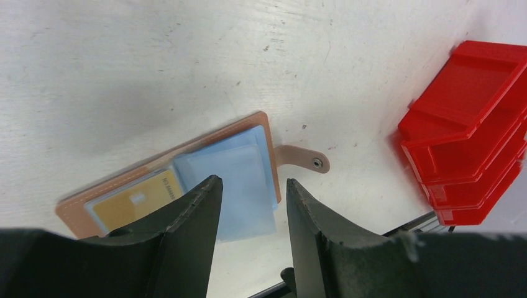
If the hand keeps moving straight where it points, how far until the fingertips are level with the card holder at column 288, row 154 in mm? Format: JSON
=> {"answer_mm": 78}
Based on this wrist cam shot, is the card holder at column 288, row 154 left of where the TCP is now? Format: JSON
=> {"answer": false}
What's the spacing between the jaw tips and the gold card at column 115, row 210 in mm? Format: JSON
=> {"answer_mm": 108}
